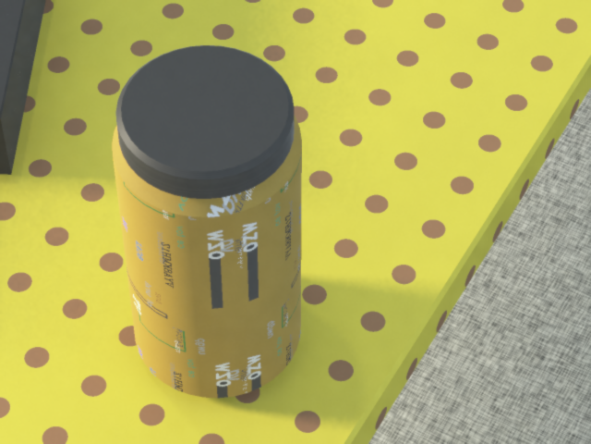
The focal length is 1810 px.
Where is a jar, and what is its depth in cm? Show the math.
Pixel: (211, 218)
Edges: (121, 221), (300, 221)
Apparent size = 300 - 121 = 179 px
Physical size ~ 6.8 cm
Distance = focal length * physical size / apparent size = 1810 * 6.8 / 179 = 68.8 cm
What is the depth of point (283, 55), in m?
0.873
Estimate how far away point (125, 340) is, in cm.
77.2
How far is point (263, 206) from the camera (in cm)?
65.9
